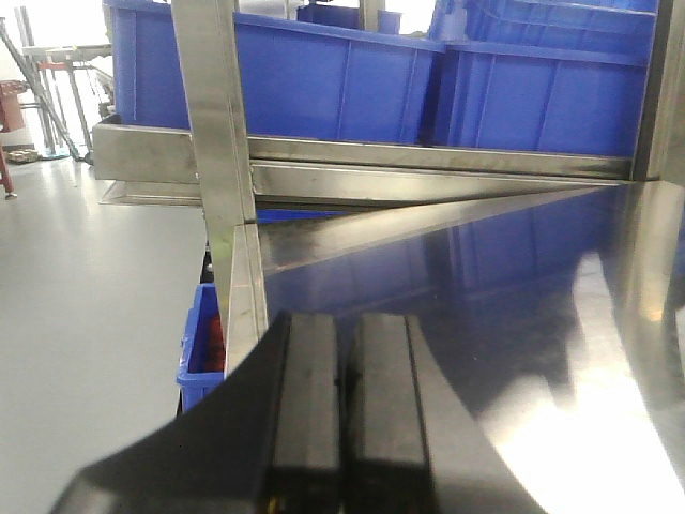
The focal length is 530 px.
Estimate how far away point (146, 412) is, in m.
1.42
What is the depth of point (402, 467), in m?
0.07
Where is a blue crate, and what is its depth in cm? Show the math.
Position in the image: (510, 96)
Opposite edges: (535, 150), (544, 48)
Size in the image = √((544 − 535)² + (150 − 48)²) = 102 px
True size ≈ 14.0 cm
Distance = focal length × true size / size in the image = 530 × 14.0 / 102 = 72.7 cm
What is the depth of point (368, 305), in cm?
45.3
